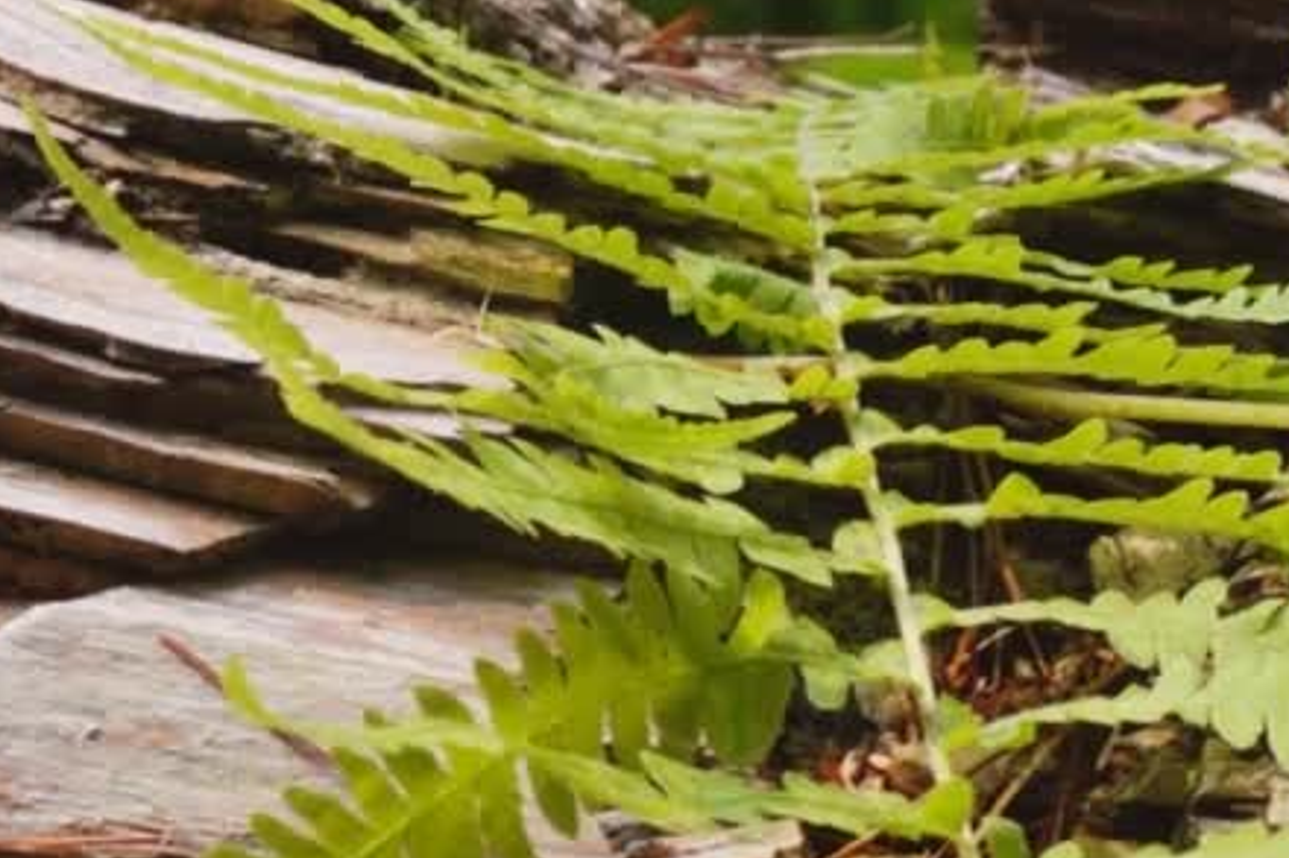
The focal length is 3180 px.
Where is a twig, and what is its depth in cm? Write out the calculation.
Position in the image: (218, 686)
Opposite edges: (156, 636), (332, 771)
Apparent size = sqrt((332 - 156)^2 + (771 - 636)^2) = 222 px
Physical size ≈ 3.9 cm
Distance = focal length * physical size / apparent size = 3180 * 3.9 / 222 = 55.9 cm
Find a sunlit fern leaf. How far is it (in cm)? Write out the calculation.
Position in the image: (473, 467)
Opposite edges: (39, 139), (824, 578)
Apparent size = sqrt((824 - 39)^2 + (578 - 139)^2) = 899 px
Physical size ≈ 14.4 cm
Distance = focal length * physical size / apparent size = 3180 * 14.4 / 899 = 50.9 cm
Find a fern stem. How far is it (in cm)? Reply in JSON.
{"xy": [1211, 408], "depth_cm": 61.6}
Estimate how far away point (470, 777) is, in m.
0.470
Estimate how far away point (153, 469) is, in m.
0.611
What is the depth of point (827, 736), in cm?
61.4
